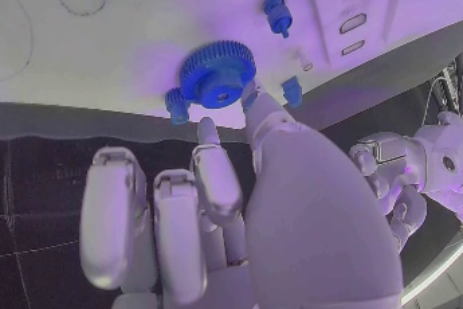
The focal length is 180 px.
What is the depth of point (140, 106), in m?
0.14
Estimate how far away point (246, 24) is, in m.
0.11
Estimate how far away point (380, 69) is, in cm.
24.2
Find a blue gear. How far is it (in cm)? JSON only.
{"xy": [216, 73], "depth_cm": 11.9}
